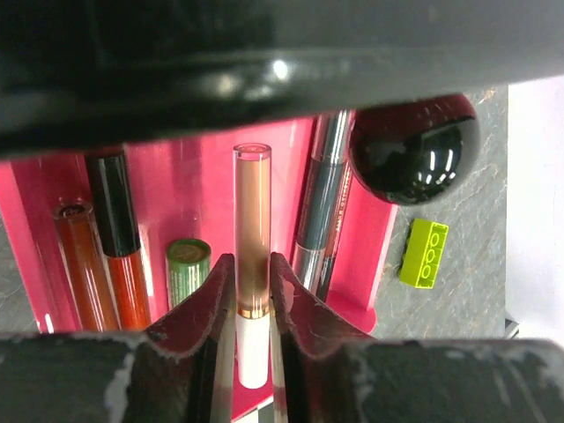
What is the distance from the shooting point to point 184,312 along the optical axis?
0.086m

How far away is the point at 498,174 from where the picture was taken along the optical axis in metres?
0.486

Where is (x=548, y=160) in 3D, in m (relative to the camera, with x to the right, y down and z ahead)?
(0.334, -0.064, 0.498)

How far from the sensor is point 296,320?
0.082 m

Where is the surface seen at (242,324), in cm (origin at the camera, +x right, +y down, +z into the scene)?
(-1.6, 4.4, 14.7)

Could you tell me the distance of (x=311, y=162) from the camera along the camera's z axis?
0.624 feet

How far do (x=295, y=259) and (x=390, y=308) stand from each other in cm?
21.8

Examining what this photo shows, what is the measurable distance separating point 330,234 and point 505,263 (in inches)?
18.04

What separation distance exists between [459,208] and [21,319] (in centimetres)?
42.1

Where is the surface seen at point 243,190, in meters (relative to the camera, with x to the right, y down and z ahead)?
(-0.013, -0.007, 0.126)

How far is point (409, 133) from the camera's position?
85mm

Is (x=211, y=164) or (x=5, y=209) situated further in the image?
(x=211, y=164)

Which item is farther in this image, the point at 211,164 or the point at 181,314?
the point at 211,164

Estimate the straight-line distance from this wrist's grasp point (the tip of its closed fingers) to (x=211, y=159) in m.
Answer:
0.045

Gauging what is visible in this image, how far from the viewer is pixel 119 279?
0.455ft

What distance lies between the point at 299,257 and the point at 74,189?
0.393 feet

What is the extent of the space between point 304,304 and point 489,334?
583 millimetres

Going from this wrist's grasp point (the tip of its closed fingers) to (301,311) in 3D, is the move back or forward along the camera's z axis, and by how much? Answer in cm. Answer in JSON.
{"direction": "back", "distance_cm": 6.1}

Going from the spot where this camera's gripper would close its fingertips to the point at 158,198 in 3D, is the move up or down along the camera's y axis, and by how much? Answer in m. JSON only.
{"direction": "up", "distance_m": 0.024}

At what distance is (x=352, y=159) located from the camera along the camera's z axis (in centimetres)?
9.6

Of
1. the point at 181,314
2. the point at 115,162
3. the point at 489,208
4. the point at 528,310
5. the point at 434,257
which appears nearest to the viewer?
the point at 181,314

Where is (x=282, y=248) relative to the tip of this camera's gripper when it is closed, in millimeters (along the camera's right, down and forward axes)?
(12, 1, 59)

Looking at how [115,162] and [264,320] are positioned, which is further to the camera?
[264,320]

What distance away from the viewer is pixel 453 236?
44.3 centimetres

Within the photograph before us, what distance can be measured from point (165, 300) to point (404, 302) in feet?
0.992

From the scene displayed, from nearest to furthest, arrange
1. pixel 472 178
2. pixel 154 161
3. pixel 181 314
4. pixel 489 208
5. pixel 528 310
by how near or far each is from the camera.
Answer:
pixel 181 314 → pixel 154 161 → pixel 472 178 → pixel 489 208 → pixel 528 310

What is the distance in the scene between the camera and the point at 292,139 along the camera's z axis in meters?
0.181
